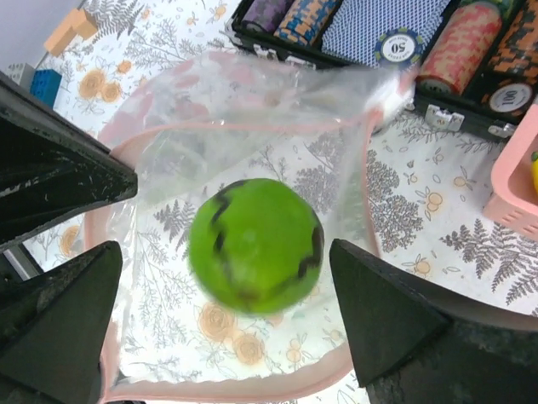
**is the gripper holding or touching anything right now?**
looks like a clear plastic bag

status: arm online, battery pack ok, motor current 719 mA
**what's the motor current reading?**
719 mA

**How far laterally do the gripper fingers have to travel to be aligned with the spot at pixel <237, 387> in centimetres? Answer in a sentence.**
Measured left/right from the fingertips, the spot at pixel <237, 387> sits 1.1 centimeters to the right.

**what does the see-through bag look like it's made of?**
thin clear plastic

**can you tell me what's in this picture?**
a dark gripper is over a clear bag with pink edges and a round green toy that looks like a watermelon, on a floral tablecloth next to a case of poker chips and cards.

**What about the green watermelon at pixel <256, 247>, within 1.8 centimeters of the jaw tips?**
no

